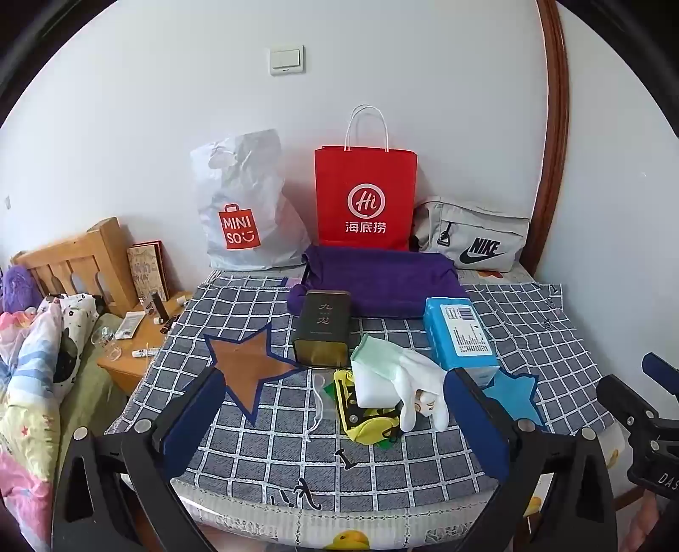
In the depth comparison of the surface at x=184, y=492 and the surface at x=513, y=268, the closer one is the surface at x=184, y=492.
In the depth comparison of the surface at x=389, y=178 and the surface at x=497, y=408, the closer one is the surface at x=497, y=408.
The camera sees the surface at x=275, y=222 at a depth of 51.7 centimetres.
The estimated distance from the surface at x=184, y=492 to the surface at x=275, y=222 is 50.4 centimetres.
From the viewpoint of this photo, the surface at x=133, y=164 is 57.5 centimetres away.
